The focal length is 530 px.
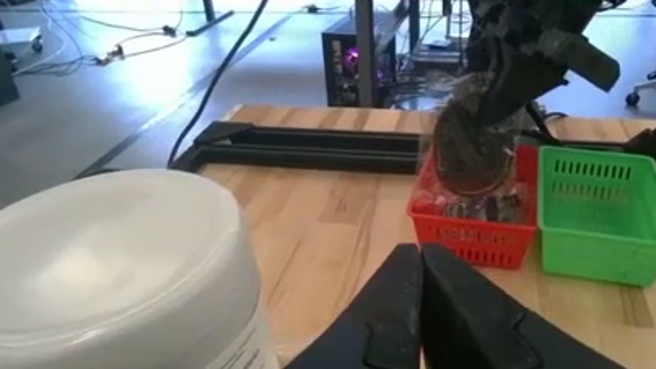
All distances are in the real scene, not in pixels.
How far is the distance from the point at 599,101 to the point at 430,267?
9.489ft

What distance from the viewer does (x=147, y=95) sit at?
3.412 m

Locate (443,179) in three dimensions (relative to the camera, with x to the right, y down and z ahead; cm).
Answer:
(10.7, -0.5, 47.8)

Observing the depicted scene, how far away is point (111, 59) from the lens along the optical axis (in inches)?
159.61

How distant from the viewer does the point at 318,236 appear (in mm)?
542

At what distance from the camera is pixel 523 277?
456mm

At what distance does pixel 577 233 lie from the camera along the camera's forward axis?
412 mm

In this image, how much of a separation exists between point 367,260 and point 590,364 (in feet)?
1.464

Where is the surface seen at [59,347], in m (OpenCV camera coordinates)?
(-0.072, 0.044, 0.149)

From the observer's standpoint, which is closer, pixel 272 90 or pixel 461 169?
pixel 461 169

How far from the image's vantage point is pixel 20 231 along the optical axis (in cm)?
19.8

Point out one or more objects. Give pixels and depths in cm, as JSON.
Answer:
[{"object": "green tray", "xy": [603, 217], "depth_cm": 51.8}, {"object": "red tray", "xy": [474, 228], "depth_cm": 44.6}, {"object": "canister lid", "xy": [90, 293], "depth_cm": 16.5}]

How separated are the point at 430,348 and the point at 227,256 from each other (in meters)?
0.103

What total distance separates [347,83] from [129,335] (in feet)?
8.250

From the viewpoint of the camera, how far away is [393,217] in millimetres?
558

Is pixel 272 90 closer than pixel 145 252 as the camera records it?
No

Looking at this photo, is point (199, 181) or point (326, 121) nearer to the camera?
point (199, 181)

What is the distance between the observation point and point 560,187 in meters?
0.544
